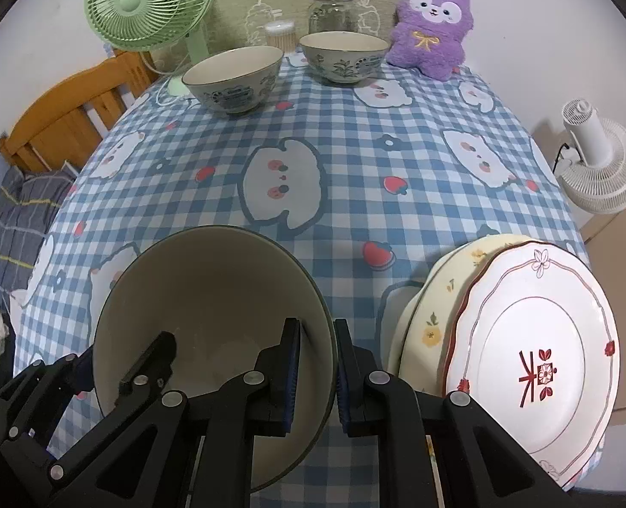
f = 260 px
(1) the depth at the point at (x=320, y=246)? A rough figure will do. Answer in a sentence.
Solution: From where the picture was taken, the point at (x=320, y=246) is about 8 inches away.
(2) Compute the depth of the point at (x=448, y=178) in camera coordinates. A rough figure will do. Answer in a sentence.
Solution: The depth of the point at (x=448, y=178) is 9 inches.
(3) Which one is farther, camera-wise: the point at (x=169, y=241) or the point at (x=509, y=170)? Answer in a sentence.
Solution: Given the point at (x=169, y=241) and the point at (x=509, y=170), the farther one from the lens is the point at (x=509, y=170).
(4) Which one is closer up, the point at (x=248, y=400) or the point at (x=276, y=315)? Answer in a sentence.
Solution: Between the point at (x=248, y=400) and the point at (x=276, y=315), the one more in the foreground is the point at (x=248, y=400).
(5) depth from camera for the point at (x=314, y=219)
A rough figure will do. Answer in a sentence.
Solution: Seen from the camera, the point at (x=314, y=219) lies at a depth of 8 inches.
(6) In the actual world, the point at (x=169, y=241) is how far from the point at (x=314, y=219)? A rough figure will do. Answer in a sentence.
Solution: From the point at (x=169, y=241) to the point at (x=314, y=219) it is 5 inches.
